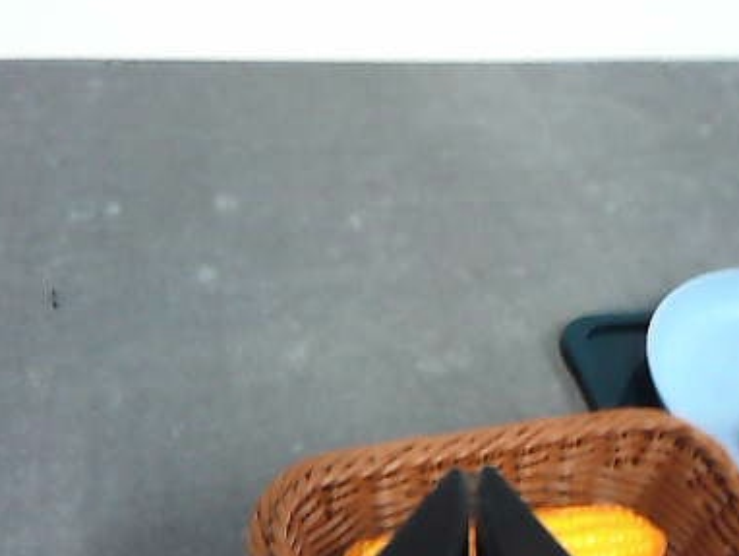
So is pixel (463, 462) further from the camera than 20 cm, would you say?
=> Yep
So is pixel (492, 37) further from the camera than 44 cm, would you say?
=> Yep
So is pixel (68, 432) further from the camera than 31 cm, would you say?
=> Yep
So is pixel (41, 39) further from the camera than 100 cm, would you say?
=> Nope
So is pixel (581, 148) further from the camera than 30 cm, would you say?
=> Yep
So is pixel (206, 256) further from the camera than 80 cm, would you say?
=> Nope
